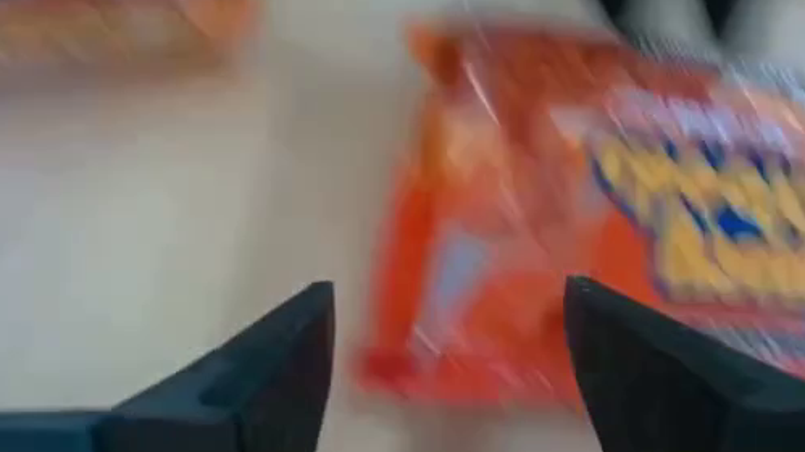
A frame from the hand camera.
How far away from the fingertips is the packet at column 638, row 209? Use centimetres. 5.6
